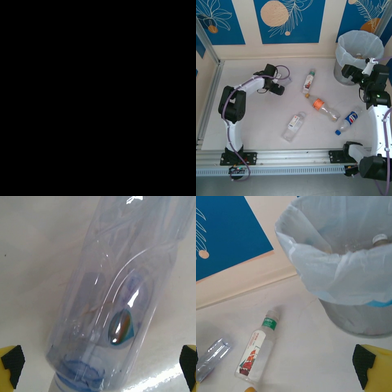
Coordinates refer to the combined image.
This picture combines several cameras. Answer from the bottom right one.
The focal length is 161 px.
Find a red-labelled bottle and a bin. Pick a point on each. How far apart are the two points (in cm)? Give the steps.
Red-labelled bottle: pixel (257, 353), depth ≈ 40.4 cm
Bin: pixel (355, 314), depth ≈ 29.0 cm
Gap across the image ≈ 22.0 cm
Depth gap = 40.4 − 29.0 = 11.4 cm
Total distance = √(gap across the image² + depth gap²) = √(22.0² + 11.4²) = 24.8 cm
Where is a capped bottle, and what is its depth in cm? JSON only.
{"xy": [379, 239], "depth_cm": 36.3}
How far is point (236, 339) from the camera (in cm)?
54.2
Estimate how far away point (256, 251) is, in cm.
53.8
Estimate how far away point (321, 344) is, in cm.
40.8
